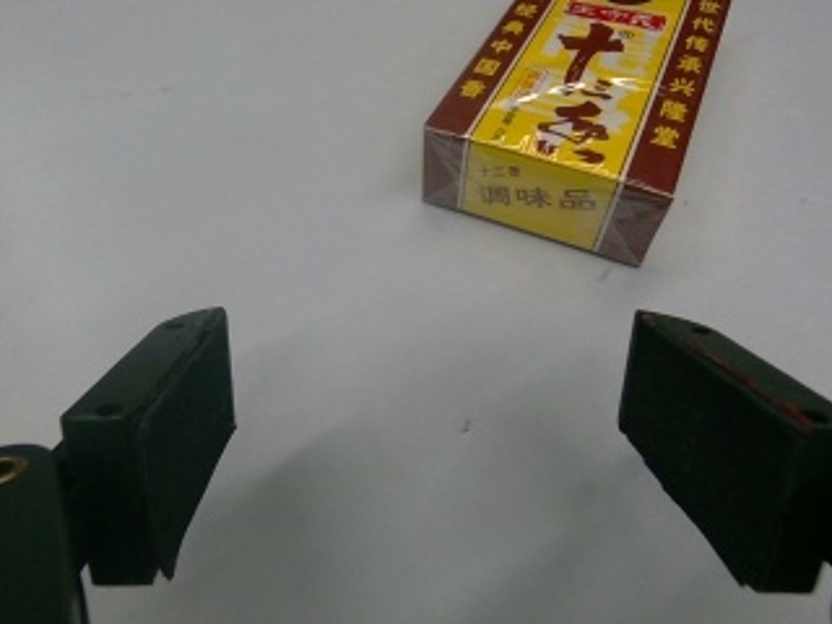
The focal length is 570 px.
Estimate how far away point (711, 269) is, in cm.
13.7
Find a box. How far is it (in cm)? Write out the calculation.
Pixel: (565, 115)
Opposite edges: (465, 68), (689, 135)
Apparent size = √((689 − 465)² + (135 − 68)²) = 234 px
Real size ≈ 5.7 cm
Distance from the camera = focal length × real size ÷ apparent size = 570 × 5.7 ÷ 234 = 13.9 cm
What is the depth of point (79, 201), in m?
0.16
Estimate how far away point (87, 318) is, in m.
0.14
